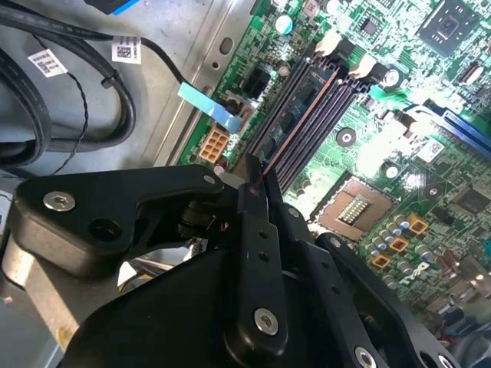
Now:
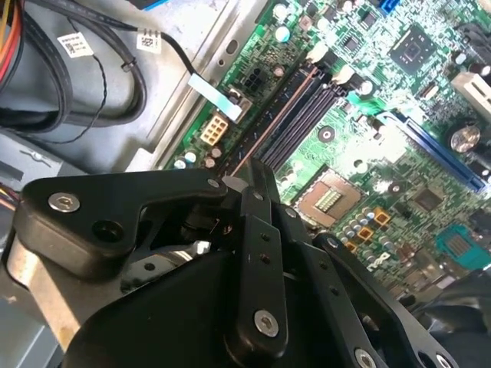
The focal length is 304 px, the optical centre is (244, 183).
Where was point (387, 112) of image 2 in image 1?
[419, 106]
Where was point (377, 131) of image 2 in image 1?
[407, 128]
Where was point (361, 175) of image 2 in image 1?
[391, 179]
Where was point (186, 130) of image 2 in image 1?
[183, 146]
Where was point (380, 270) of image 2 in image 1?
[419, 281]
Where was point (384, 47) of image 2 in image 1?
[411, 26]
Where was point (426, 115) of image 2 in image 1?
[467, 103]
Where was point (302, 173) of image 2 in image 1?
[321, 183]
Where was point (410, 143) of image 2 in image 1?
[448, 138]
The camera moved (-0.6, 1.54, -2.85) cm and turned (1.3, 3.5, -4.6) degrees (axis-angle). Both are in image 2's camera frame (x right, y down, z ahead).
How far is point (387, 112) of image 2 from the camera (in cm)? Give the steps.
Same point in image 1: (419, 106)
Lens distortion: small
Corrected for the turn = (419, 106) rotated by (-1.3, -3.5, 4.6) degrees = (399, 129)
Shift in y = 129 − 112 = 17 px
Pixels from centre = 129 − 183 = -54 px
Depth = (focal length × move down − pixels from centre × move ahead) ÷ shift = (304 × 1.54 − (-54) × (-2.85)) ÷ 17 = (468.16 − 153.9) ÷ 17 = 314.26 ÷ 17 = 18.5 cm
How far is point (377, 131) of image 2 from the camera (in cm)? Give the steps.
Same point in image 1: (407, 128)
Lens distortion: small
Corrected for the turn = (407, 128) rotated by (-1.3, -3.5, 4.6) degrees = (387, 149)
Shift in y = 149 − 131 = 18 px
Pixels from centre = 149 − 183 = -34 px
Depth = (focal length × move down − pixels from centre × move ahead) ÷ shift = (304 × 1.54 − (-34) × (-2.85)) ÷ 18 = (468.16 − 96.9) ÷ 18 = 371.26 ÷ 18 = 20.6 cm
